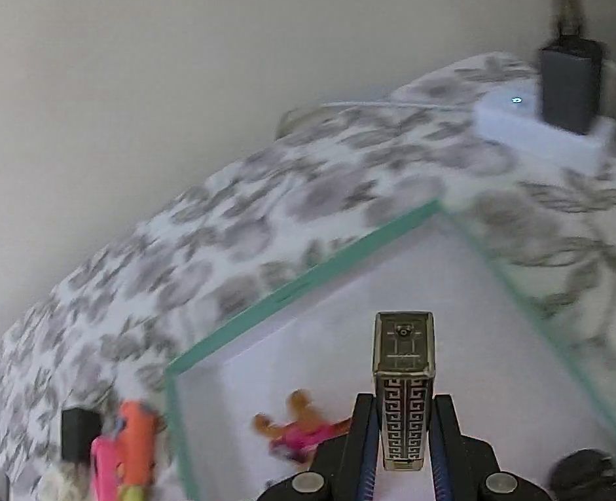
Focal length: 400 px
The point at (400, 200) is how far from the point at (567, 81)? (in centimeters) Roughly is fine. 16 cm
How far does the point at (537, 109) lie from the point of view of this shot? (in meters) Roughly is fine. 0.27 m
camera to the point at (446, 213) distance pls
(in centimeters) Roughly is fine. 25 cm
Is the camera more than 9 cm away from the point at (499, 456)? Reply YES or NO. YES
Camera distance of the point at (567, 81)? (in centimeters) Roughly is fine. 21 cm
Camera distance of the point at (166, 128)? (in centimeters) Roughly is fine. 45 cm
